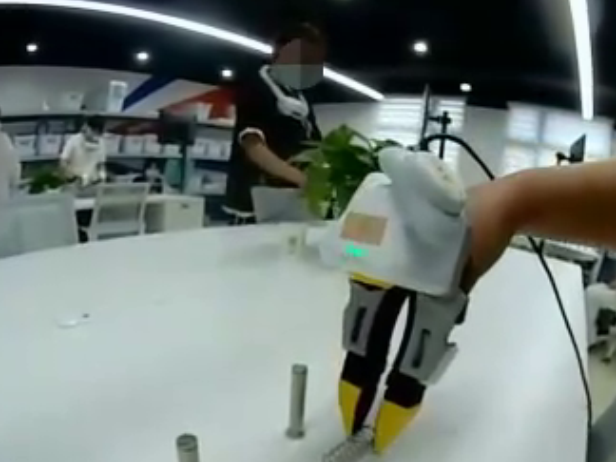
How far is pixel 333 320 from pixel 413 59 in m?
4.808

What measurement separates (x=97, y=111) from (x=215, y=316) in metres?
5.039

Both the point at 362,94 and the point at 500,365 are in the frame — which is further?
the point at 362,94

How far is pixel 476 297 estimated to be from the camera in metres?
0.754

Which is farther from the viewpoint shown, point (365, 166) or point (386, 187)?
point (365, 166)

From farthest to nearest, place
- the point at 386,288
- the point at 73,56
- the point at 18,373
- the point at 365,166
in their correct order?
the point at 73,56 → the point at 365,166 → the point at 18,373 → the point at 386,288

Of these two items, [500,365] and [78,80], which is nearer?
[500,365]

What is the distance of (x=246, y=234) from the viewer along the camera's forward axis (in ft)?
4.253

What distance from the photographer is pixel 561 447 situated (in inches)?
10.10

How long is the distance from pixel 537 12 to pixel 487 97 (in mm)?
1954

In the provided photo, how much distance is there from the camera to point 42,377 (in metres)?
0.319

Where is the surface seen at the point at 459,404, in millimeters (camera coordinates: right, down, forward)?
(142, 160, 334)

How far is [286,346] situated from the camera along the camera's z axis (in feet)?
1.449

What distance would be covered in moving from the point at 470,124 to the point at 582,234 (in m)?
5.286

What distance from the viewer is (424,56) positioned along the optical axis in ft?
14.598

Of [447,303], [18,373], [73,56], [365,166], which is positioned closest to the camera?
[447,303]

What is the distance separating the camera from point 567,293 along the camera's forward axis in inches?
34.38

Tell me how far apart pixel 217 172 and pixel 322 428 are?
531.9 centimetres

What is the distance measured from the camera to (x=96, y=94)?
14.694 ft

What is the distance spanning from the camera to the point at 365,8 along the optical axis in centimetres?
377.3

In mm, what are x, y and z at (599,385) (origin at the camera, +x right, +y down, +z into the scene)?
(1926, 921, 1996)

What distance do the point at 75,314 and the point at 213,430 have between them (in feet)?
1.128

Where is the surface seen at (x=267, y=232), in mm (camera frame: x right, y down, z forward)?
(-139, 4, 1373)
